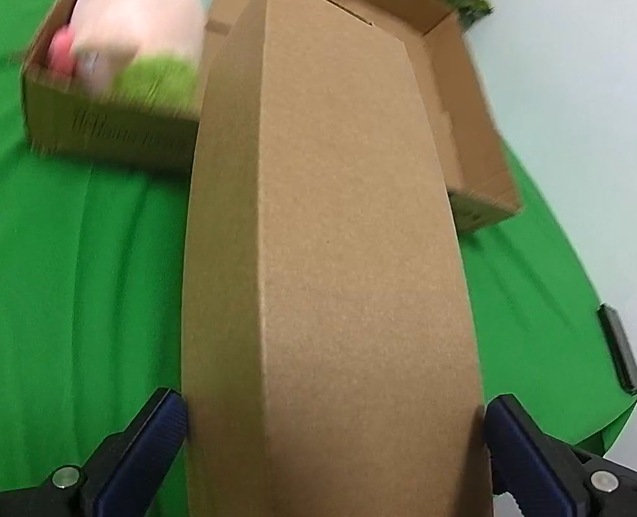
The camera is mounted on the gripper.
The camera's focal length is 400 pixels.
Are the camera and the spot at pixel [217, 474] more than 60 millimeters apart?
Answer: yes
Is it the spot at pixel [379, 109] or the spot at pixel [154, 335] that's closer to the camera? Answer in a sentence.
Answer: Of the spot at pixel [379, 109] and the spot at pixel [154, 335], the camera is closer to the spot at pixel [379, 109].
Which of these two is further from the camera: the spot at pixel [345, 433], the spot at pixel [75, 182]? Answer in a sentence.
Answer: Given the spot at pixel [345, 433] and the spot at pixel [75, 182], the farther one from the lens is the spot at pixel [75, 182].
Does the camera see the spot at pixel [280, 418] from a shorter distance than the spot at pixel [131, 239]?
Answer: yes
Determine the distance from the spot at pixel [217, 474] to the spot at pixel [280, 418]. No need to be exact. Reply in plain English.
Answer: Straight-line distance, the spot at pixel [217, 474] to the spot at pixel [280, 418]: 31 millimeters.
Determine the distance from the spot at pixel [131, 239] to the spot at pixel [379, 109]. No need to be exact. Answer in a sentence.
Answer: The estimated distance from the spot at pixel [379, 109] to the spot at pixel [131, 239] is 161 millimeters.
